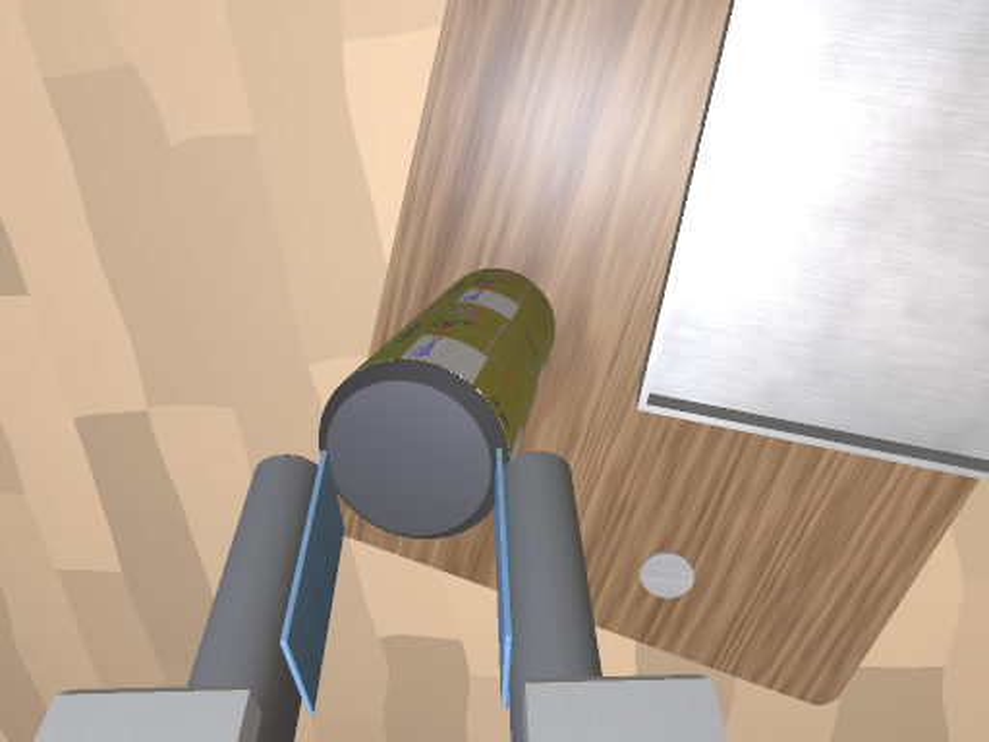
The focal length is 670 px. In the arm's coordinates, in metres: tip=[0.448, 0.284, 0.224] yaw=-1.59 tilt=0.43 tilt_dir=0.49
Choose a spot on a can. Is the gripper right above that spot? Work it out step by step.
Can: pixel (441, 408)
Where the gripper would land: (539, 279)
Gap right in the image ≈ -0.009 m
Gap up in the image ≈ -0.005 m
Image right, in the arm's axes = (cos(yaw), sin(yaw)) = (cos(-1.59), sin(-1.59)) = (-0.019, -1.000)
Image up, in the arm's axes = (-sin(yaw), cos(yaw)) = (1.000, -0.019)
Move = gap right × image right + gap up × image up = -0.009 × (-0.019, -1.000) + (-0.005) × (1.000, -0.019) = (-0.005, 0.009) m
Target = tip + move = (0.448, 0.284) + (-0.005, 0.009) = (0.443, 0.293) m
Distance to move = √((-0.005)² + 0.009²) = 0.010 m
Lined up (within 0.02 m)? 0.010 < 0.02, so yes
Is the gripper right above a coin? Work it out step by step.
Coin: pixel (667, 574)
Where the gripper would land: (539, 279)
Gap right in the image ≈ 0.066 m
Gap up in the image ≈ -0.142 m
Image right, in the arm's axes = (cos(yaw), sin(yaw)) = (cos(-1.59), sin(-1.59)) = (-0.019, -1.000)
Image up, in the arm's axes = (-sin(yaw), cos(yaw)) = (1.000, -0.019)
Move = gap right × image right + gap up × image up = 0.066 × (-0.019, -1.000) + (-0.142) × (1.000, -0.019) = (-0.143, -0.063) m
Target = tip + move = (0.448, 0.284) + (-0.143, -0.063) = (0.305, 0.221) m
Distance to move = √((-0.143)² + (-0.063)²) = 0.156 m
Lined up (within 0.02 m)? 0.156 ≥ 0.02, so no
